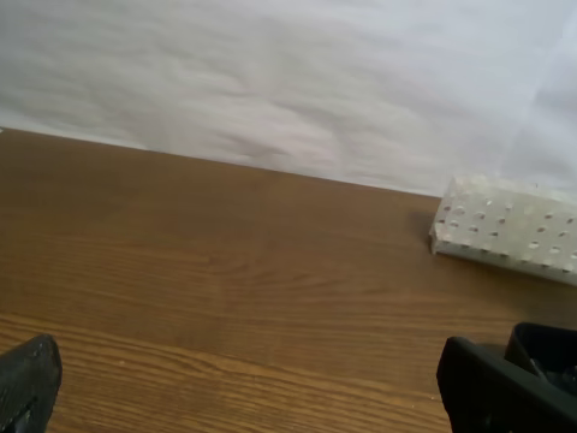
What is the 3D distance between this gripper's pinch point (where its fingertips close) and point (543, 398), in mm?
59

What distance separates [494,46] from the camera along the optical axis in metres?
0.541

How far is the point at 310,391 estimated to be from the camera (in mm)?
291

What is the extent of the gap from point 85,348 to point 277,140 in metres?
0.420

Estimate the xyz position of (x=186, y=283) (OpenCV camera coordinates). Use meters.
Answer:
(-0.099, 0.065, 0.368)

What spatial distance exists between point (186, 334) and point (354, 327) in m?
0.148

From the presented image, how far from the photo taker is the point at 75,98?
59.7cm

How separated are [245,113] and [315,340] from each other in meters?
0.381

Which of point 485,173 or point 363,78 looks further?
point 485,173

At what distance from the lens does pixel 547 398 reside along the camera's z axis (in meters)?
0.072

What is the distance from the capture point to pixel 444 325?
38.1 centimetres

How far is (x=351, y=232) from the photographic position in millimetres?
503

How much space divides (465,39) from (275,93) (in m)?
0.261

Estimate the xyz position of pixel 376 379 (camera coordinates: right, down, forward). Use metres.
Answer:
(0.068, 0.128, 0.312)

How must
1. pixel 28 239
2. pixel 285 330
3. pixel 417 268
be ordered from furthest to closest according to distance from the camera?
1. pixel 417 268
2. pixel 28 239
3. pixel 285 330

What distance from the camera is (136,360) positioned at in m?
0.285

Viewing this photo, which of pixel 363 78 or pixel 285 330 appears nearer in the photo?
pixel 285 330

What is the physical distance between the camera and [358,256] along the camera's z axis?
0.459 m

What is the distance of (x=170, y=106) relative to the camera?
1.956 ft

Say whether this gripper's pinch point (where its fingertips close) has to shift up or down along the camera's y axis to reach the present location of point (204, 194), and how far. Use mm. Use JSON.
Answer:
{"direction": "up", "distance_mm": 67}

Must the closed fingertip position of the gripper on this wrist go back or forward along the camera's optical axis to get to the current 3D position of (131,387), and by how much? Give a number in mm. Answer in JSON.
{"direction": "forward", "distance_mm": 169}

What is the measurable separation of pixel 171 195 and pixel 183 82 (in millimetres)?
188

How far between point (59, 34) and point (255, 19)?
0.986 ft

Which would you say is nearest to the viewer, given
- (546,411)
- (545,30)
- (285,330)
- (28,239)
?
(546,411)

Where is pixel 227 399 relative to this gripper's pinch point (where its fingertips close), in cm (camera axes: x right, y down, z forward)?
(-3.3, 9.4, 17.5)

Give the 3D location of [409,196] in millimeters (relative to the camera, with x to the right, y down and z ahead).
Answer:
(185, -31, 624)

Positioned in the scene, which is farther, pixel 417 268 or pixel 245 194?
pixel 245 194
